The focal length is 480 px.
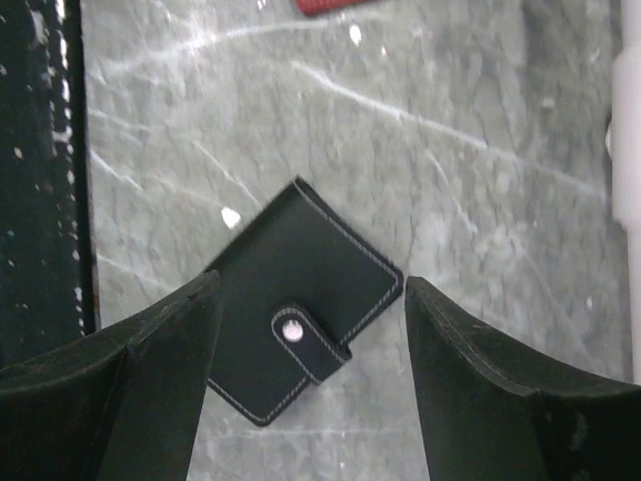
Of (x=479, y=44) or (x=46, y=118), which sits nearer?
(x=479, y=44)

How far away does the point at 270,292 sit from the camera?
0.739 ft

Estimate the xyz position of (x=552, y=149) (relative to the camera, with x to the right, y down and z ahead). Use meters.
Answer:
(0.109, -0.043, 0.223)

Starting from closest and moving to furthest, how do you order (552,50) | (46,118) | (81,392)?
(81,392), (552,50), (46,118)

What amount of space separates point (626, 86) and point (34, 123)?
10.48 inches

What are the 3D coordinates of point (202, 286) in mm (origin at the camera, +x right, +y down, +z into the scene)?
(-33, 13, 135)

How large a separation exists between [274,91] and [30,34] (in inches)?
4.94

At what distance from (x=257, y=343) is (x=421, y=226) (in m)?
0.10

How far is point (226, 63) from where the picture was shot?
0.755ft

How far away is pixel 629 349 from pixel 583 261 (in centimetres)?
5.1

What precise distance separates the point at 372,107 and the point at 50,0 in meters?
0.17

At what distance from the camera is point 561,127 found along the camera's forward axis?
0.22 metres

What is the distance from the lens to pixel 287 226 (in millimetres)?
220

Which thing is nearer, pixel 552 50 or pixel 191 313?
pixel 191 313

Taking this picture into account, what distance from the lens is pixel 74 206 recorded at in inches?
9.83

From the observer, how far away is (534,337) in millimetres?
240

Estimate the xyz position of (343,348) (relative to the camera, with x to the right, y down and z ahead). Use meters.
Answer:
(0.011, 0.051, 0.229)

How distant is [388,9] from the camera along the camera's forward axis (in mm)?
219

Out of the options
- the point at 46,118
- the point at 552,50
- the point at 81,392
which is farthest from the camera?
the point at 46,118

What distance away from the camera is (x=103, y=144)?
0.797 ft

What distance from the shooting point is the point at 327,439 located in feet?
0.85

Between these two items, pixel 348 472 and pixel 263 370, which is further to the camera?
pixel 348 472
